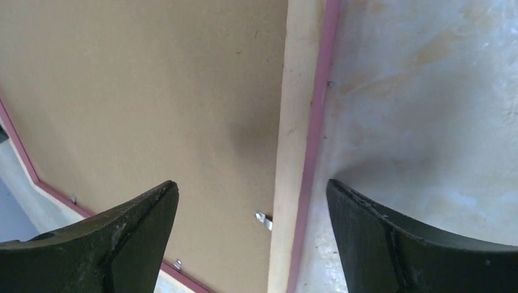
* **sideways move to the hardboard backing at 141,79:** left: 8cm
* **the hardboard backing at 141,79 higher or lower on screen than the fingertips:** higher
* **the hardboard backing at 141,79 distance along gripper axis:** 9cm
